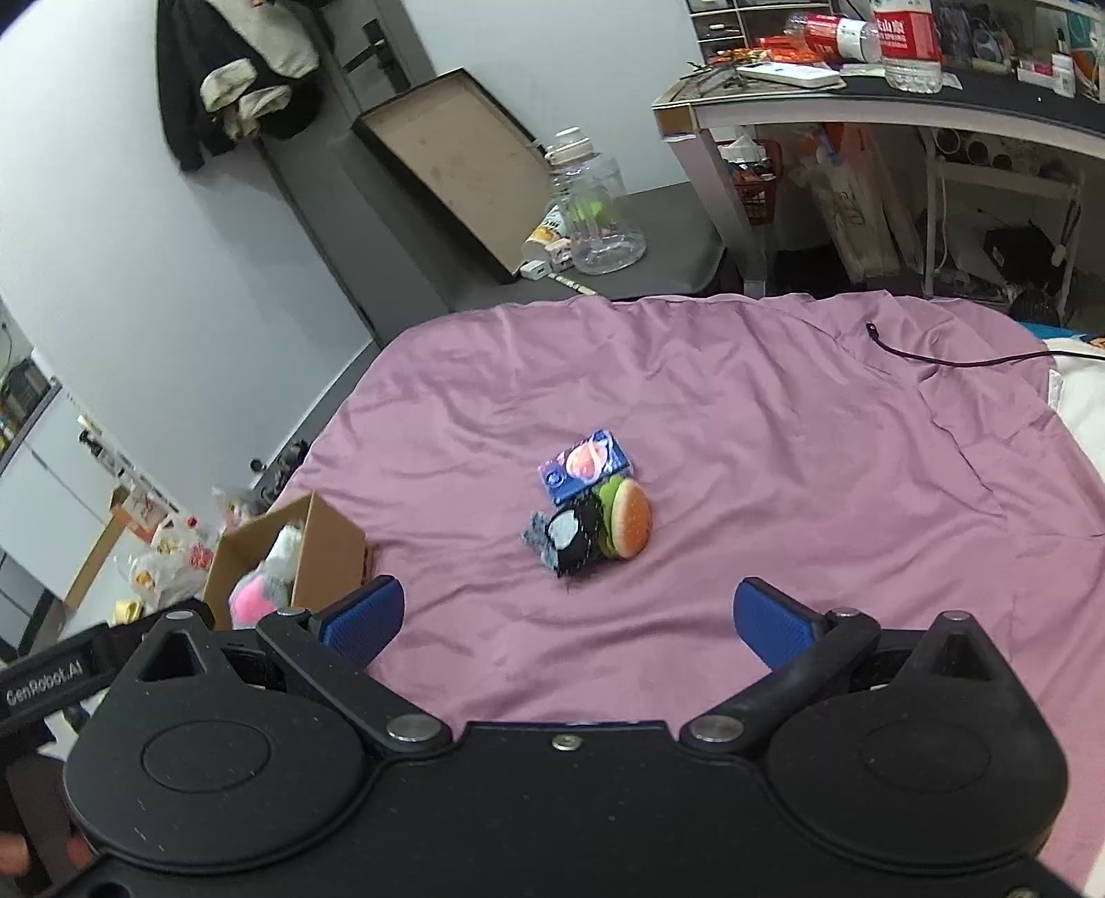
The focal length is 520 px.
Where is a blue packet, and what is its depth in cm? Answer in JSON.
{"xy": [592, 459], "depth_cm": 43.8}
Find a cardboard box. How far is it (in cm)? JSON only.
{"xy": [335, 566], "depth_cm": 42.0}
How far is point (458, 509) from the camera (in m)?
0.49
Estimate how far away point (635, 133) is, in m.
0.90
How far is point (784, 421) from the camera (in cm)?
41.1
